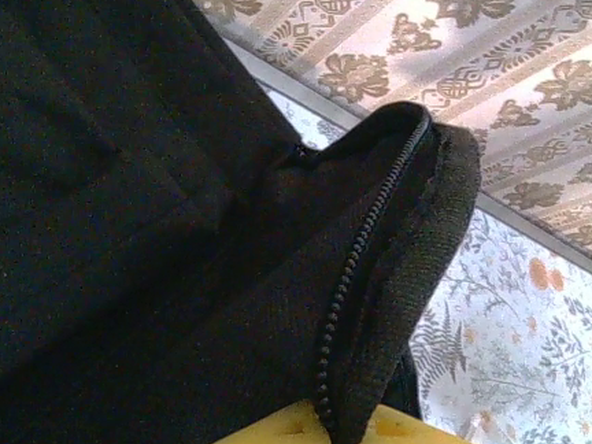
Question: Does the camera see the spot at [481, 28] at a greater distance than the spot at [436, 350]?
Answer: Nope.

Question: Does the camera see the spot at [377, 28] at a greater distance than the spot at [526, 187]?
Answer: Nope.

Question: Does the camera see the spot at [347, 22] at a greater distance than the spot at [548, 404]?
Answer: Nope.

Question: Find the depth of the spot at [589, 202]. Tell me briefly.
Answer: The camera is 24.2 in from the spot at [589, 202].

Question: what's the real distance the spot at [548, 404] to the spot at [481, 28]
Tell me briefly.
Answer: Looks like 16.0 in.

